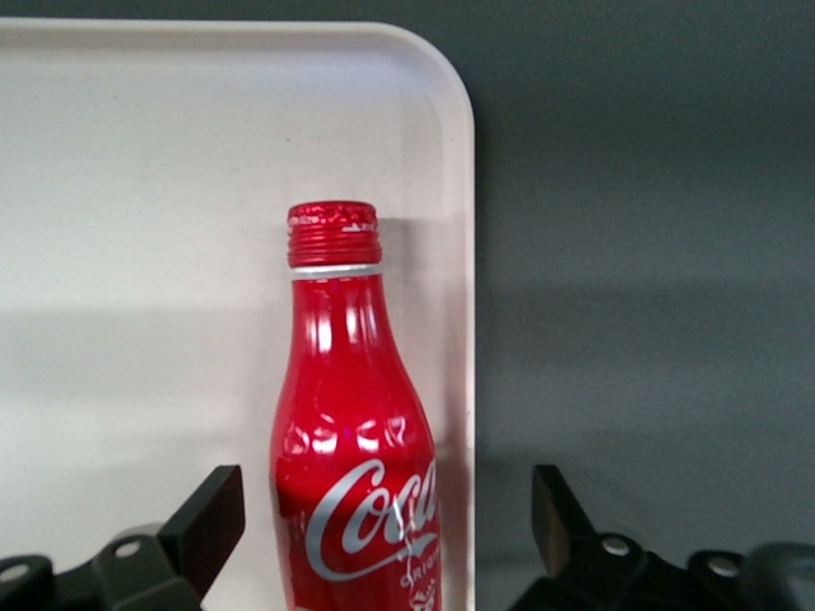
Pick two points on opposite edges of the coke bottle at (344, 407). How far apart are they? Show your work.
Physical size ≈ 4.3 cm
Edges: (277, 412), (420, 403)
Size in the image = sqrt((420 - 277)^2 + (412 - 403)^2) = 143 px
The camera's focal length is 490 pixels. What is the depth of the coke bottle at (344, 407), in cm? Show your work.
Distance = focal length * physical size / size in the image = 490 * 4.3 / 143 = 14.7 cm
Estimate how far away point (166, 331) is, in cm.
17.8
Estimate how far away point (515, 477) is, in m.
0.192
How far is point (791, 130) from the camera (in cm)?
18.7
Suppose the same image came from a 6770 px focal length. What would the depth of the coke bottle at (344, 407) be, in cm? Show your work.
Distance = focal length * physical size / size in the image = 6770 * 4.3 / 143 = 203.6 cm
